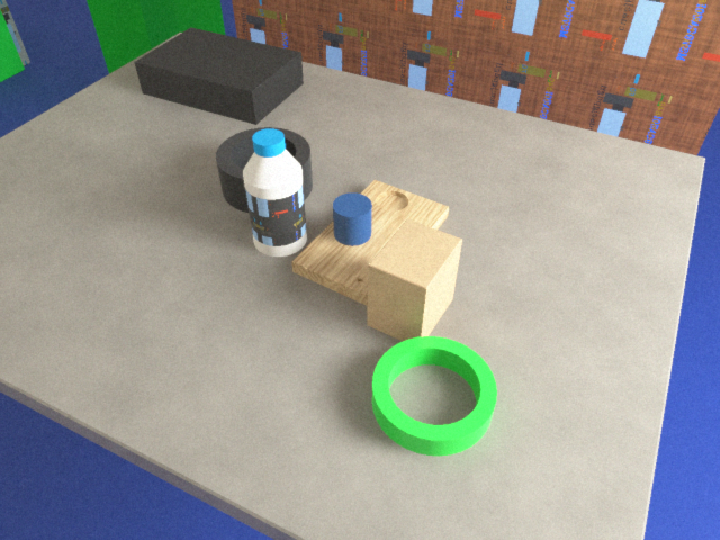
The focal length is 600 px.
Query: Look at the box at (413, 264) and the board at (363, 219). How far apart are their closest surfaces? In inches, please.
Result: 0.2 inches
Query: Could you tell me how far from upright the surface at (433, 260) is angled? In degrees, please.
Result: 90°
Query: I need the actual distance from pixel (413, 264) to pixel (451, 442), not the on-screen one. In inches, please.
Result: 5.9 inches
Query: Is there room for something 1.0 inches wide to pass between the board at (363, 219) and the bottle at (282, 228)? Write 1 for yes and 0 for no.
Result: 0
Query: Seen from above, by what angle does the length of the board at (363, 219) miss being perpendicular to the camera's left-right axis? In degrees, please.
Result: 31°
